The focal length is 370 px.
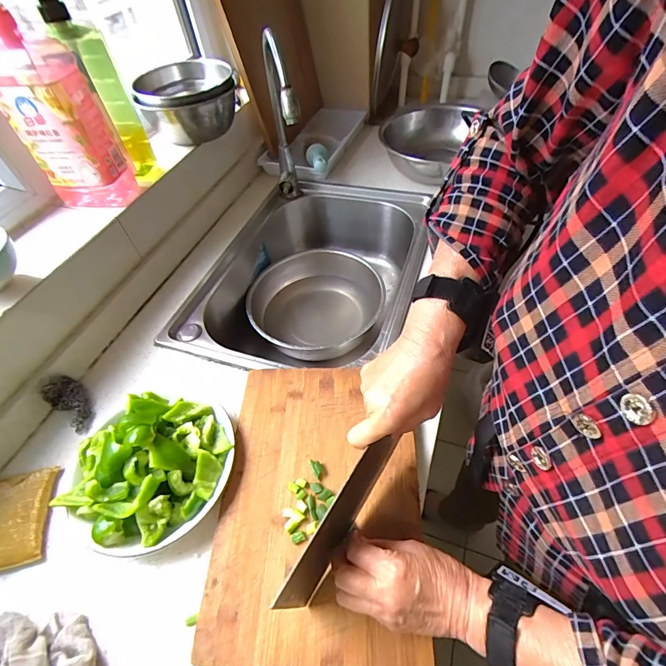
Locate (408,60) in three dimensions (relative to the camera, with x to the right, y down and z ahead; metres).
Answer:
(0.202, -0.731, 1.001)

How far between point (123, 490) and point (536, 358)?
42.9 cm

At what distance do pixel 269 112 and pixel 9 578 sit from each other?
0.93 meters

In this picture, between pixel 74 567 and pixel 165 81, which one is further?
pixel 165 81

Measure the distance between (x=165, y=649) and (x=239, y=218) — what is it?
0.77 metres

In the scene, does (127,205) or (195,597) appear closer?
(195,597)

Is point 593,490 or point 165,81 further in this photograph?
point 165,81

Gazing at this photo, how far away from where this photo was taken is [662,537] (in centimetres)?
17.1

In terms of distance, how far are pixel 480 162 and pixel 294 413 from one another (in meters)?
0.35

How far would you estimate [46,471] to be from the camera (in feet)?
1.57

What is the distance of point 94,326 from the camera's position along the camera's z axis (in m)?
0.59

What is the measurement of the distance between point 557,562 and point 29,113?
80.7 cm

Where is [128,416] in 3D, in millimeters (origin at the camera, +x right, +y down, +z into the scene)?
(-241, 98, 438)

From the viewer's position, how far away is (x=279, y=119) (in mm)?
725

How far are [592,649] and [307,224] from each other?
0.85 m

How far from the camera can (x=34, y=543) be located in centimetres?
42.4

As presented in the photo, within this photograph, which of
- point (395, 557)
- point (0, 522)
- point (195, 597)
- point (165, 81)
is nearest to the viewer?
point (395, 557)

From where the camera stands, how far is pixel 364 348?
76.8cm

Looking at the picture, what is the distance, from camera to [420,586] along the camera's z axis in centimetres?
31.3

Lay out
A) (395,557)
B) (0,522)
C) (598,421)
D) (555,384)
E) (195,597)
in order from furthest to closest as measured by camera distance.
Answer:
(0,522) > (195,597) > (395,557) > (555,384) > (598,421)

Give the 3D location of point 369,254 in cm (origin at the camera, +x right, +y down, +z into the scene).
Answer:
(9.0, -19.2, 91.9)

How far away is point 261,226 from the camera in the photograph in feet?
2.71

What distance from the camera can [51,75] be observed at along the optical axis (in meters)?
0.52
